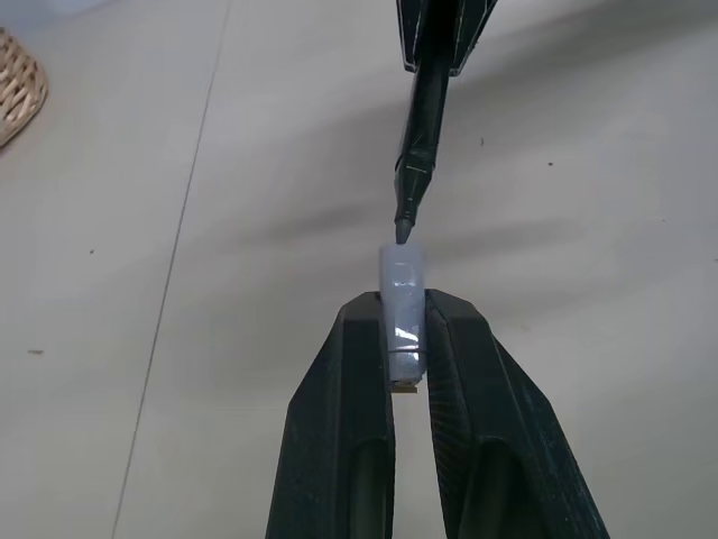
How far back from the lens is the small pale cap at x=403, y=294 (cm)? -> 9.4
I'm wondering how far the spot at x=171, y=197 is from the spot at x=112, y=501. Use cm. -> 19.9
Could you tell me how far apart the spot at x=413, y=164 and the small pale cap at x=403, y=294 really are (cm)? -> 3.7
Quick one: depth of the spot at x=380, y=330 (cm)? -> 8.0
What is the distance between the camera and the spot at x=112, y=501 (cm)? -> 21.4
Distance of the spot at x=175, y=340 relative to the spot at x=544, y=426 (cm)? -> 23.2
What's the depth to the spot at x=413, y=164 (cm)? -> 11.2
